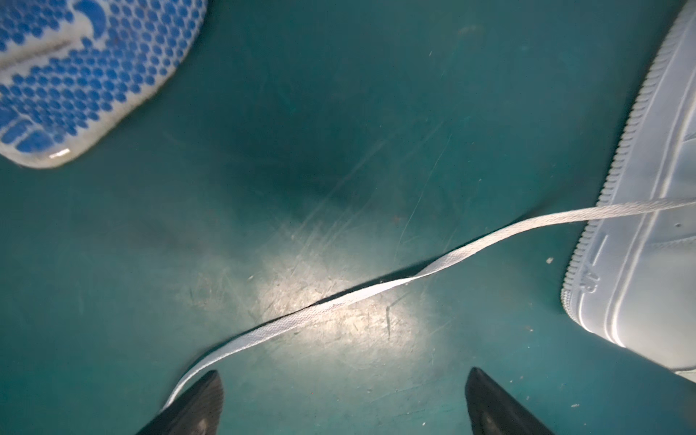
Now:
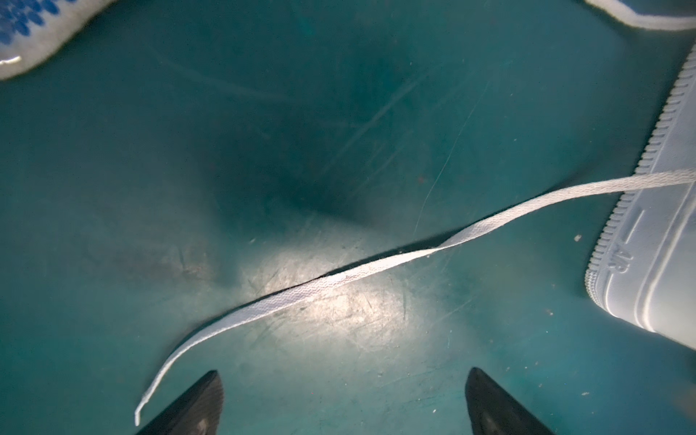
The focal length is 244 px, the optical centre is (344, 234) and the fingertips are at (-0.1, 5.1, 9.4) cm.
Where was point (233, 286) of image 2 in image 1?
[235, 317]
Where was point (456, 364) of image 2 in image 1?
[441, 380]
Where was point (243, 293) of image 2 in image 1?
[244, 322]
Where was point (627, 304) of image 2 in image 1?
[598, 321]
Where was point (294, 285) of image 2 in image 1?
[288, 314]
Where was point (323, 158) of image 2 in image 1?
[309, 206]
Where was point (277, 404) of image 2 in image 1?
[276, 419]
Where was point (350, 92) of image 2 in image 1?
[329, 153]
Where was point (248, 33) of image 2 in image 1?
[243, 116]
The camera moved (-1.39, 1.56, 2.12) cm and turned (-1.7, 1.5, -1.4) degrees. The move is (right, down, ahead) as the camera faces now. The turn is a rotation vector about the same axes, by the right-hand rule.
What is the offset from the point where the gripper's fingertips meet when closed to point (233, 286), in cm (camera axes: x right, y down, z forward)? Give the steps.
In image 1: (235, 317)
Lens distortion: small, but non-square pixels can throw off triangulation
Estimated depth ≈ 13.0 cm
Right of the camera ≈ -5.9 cm
Down from the camera ≈ 2.6 cm
From the fingertips = (right, down, depth) - fingertips = (-5.9, 2.6, 13.0) - (-0.1, 5.1, 9.4) = (-5.8, -2.5, 3.6) cm
Between the fingers? no
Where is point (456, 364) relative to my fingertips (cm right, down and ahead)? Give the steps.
In image 1: (441, 380)
Lens distortion: small
Corrected for the turn = (441, 380) rotated by (1.7, -1.5, 1.4) degrees = (429, 371)
Parallax in x = 429 - 456 = -27 px
Pixels from centre = 429 - 344 = 85 px
Depth = (focal length × move right - pixels from centre × move ahead) / parallax = (244 × (-1.39) - 85 × 2.12) / (-27) = (-339.16 - 180.2) / (-27) = -519.36 / (-27) = 19.2 cm
Right of the camera ≈ 8.8 cm
Down from the camera ≈ 9.6 cm
From the fingertips = (right, down, depth) - fingertips = (8.8, 9.6, 19.2) - (-0.1, 5.1, 9.4) = (8.9, 4.5, 9.8) cm
Between the fingers? no
